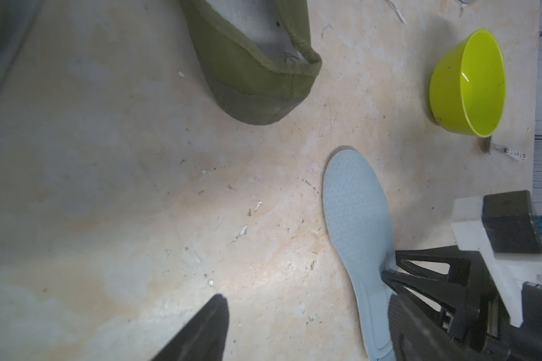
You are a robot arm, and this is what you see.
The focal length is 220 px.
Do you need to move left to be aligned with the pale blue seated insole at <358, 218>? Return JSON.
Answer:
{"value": false}
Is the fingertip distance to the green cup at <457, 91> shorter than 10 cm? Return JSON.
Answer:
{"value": false}
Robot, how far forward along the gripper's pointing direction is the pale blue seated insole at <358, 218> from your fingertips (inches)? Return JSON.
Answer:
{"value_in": 4.9}
